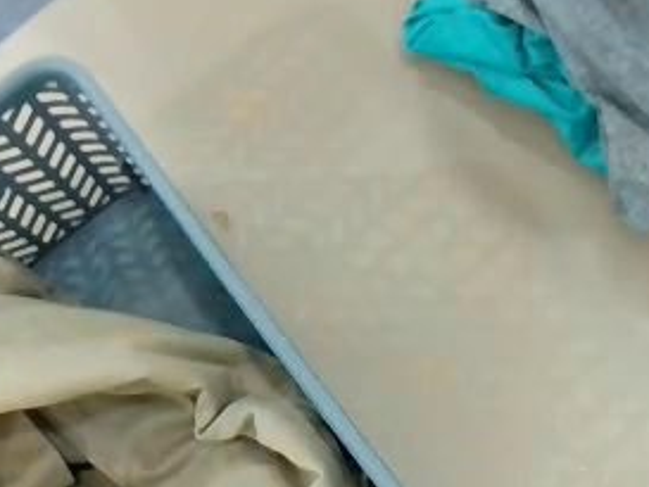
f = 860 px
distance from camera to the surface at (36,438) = 37.2 cm
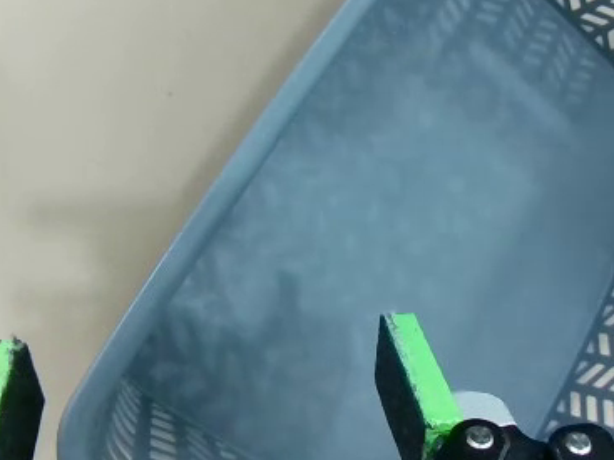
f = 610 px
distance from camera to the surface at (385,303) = 26.1 cm
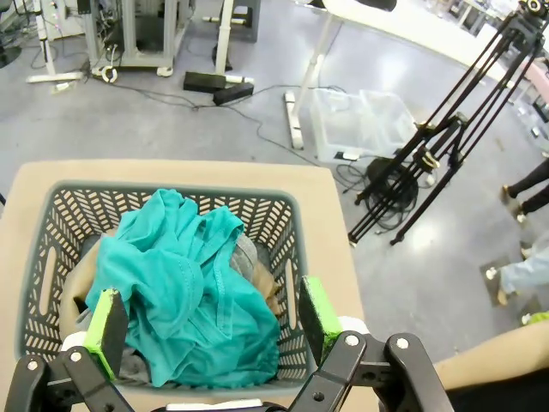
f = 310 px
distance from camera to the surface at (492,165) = 223.1 cm
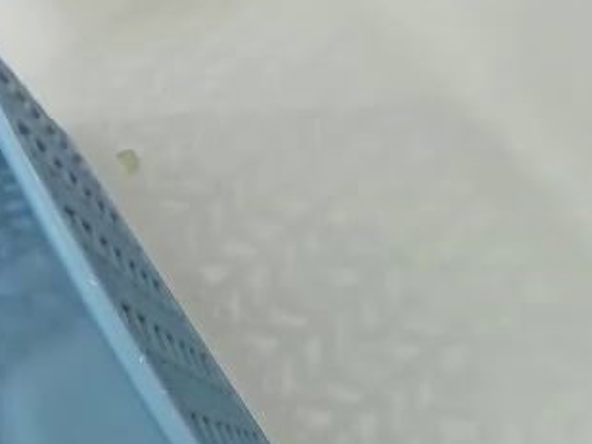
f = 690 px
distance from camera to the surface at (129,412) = 25.4 cm
